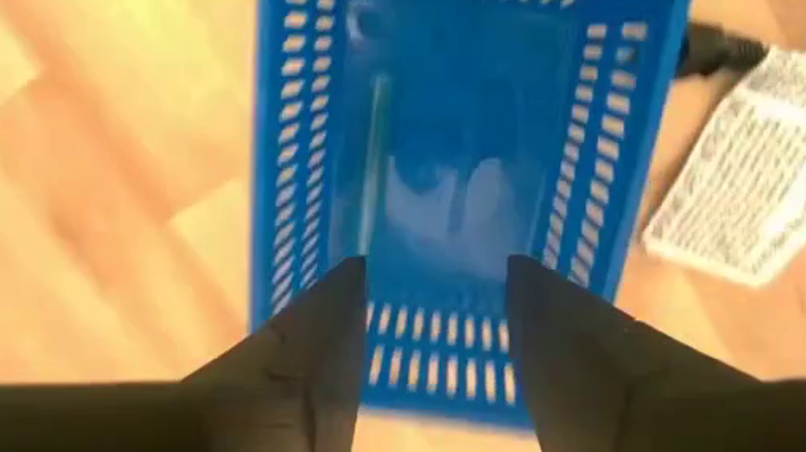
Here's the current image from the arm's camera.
Relative to where the hand is now, is the thin blue marker located at (x=372, y=164) left or right? -> left
How far away along the pointing direction is the blue bin located at (x=467, y=157) from the gripper fingertips? -> 10.1 cm
How far must I push the gripper forward so the fingertips line up with the white patterned sheet located at (x=768, y=164)? -> 8.8 cm
Say whether the arm needs to shift left or right to align with the white patterned sheet located at (x=768, y=164). -> right
Is the gripper going to be short of the thin blue marker located at (x=372, y=164) even after moving 7 cm in the direction it points? -> yes
What lateral offset separates the blue bin located at (x=467, y=157) from the gripper's fingertips? -> right 2.0 cm
